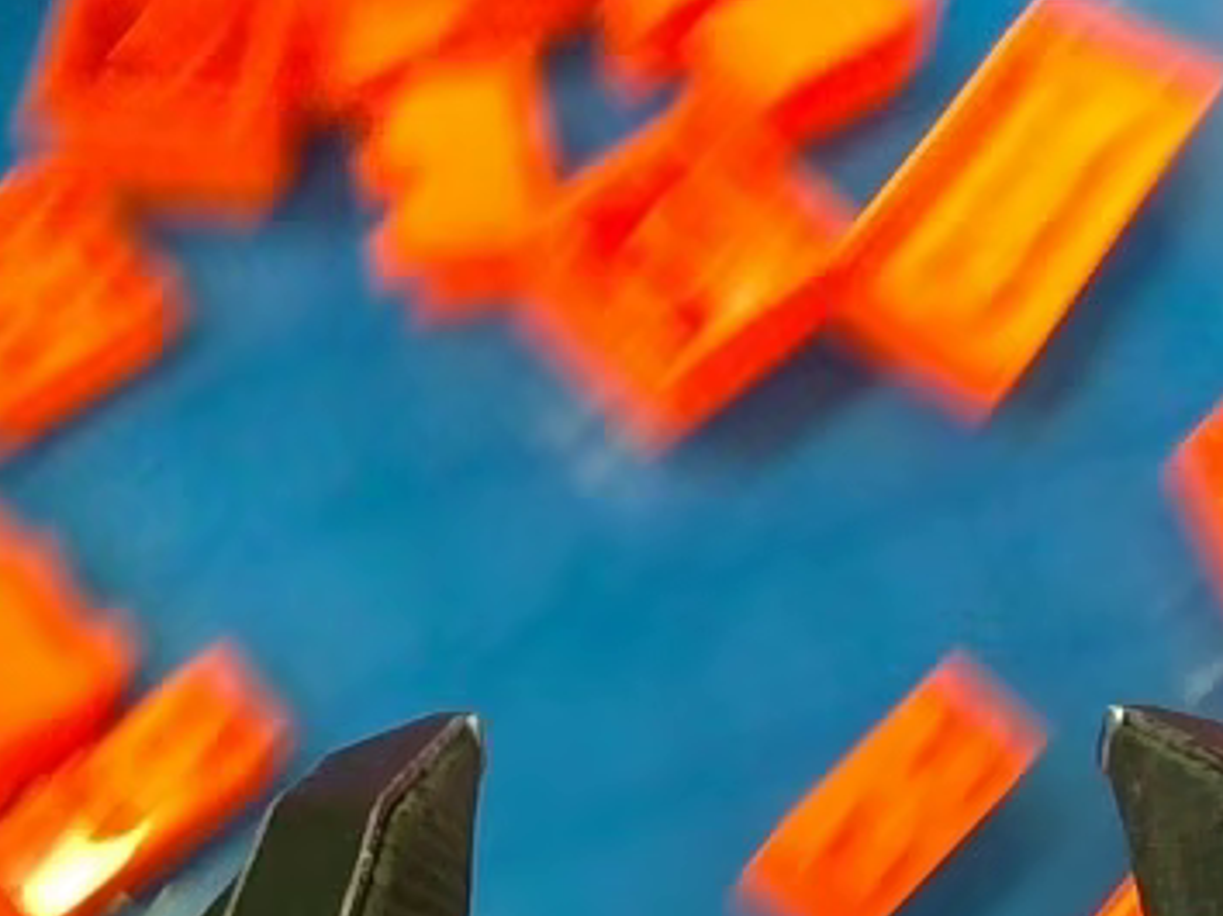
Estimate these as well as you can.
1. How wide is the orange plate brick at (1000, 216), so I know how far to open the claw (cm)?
3.0
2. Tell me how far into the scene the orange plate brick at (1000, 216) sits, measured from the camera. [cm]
19.3
